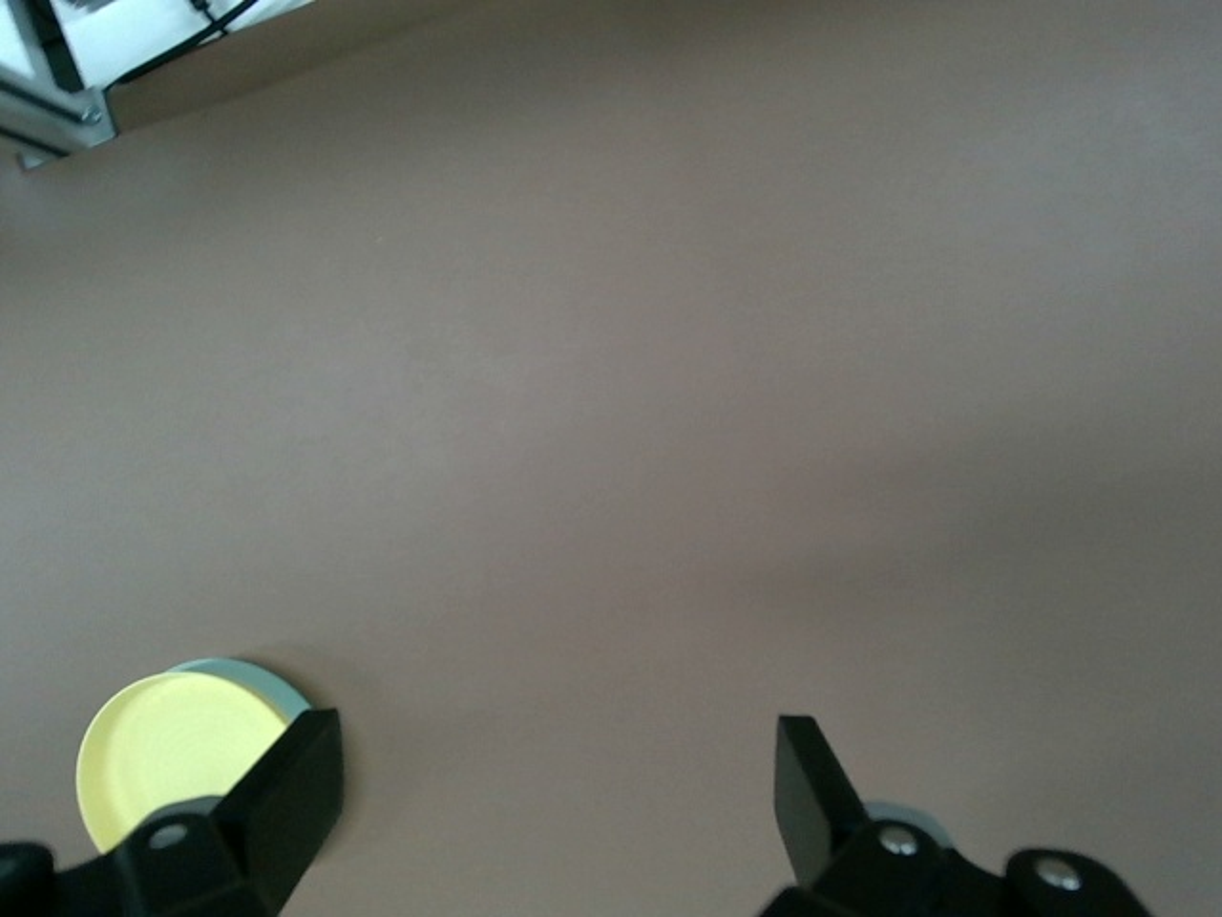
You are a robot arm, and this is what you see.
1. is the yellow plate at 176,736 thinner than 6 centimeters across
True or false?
False.
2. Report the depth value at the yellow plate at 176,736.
The depth is 577 millimeters.
